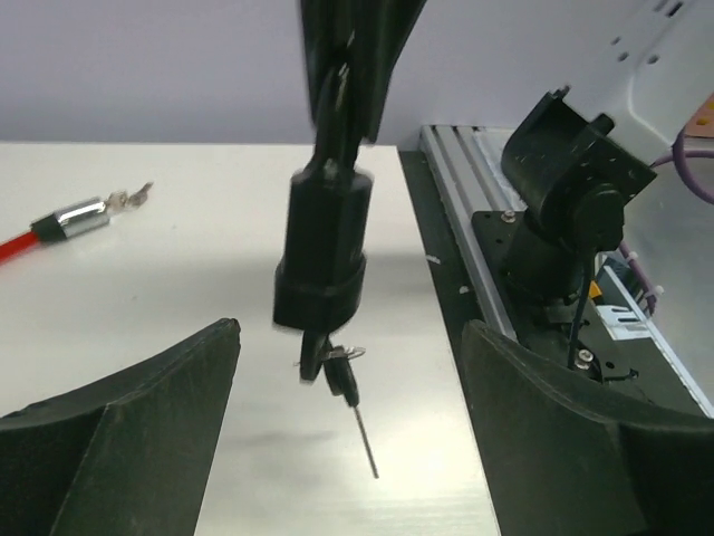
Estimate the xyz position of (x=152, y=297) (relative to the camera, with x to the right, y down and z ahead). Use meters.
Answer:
(-0.168, 0.019, 0.350)

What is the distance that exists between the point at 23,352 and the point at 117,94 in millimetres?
370

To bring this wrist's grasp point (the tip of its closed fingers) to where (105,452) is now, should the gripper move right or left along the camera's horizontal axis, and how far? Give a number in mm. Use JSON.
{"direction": "left", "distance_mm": 38}

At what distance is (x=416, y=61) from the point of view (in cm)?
54.7

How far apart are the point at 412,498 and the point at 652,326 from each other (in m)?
0.24

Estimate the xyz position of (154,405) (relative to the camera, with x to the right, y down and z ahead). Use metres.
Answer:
(-0.041, 0.026, 0.087)

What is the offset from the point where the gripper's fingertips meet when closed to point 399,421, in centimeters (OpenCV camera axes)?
(3.0, 7.7, 13.4)

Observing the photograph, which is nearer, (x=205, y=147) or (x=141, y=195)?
(x=141, y=195)

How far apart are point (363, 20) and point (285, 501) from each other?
0.24 meters

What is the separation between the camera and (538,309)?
1.132ft

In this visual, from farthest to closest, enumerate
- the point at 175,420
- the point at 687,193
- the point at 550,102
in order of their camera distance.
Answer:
the point at 687,193, the point at 550,102, the point at 175,420

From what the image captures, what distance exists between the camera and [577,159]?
259 mm

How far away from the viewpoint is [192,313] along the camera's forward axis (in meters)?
0.34

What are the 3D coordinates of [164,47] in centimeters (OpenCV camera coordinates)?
(-23.2, -26.9, 50.9)

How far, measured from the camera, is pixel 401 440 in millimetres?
273

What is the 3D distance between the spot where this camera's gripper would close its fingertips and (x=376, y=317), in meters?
0.20

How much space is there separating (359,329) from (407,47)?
38.5 cm

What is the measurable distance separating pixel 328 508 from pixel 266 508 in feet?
0.11

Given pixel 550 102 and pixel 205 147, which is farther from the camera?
pixel 205 147

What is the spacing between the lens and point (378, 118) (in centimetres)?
13.6

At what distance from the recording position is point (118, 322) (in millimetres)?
330

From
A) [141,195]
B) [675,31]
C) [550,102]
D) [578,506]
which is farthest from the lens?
[141,195]

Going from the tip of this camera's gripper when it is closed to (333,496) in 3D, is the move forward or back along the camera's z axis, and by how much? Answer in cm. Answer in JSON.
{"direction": "forward", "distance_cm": 9.8}

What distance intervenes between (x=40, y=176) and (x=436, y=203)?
43.8 cm

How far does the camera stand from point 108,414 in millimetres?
72

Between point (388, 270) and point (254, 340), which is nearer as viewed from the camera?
point (254, 340)

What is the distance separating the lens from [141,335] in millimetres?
321
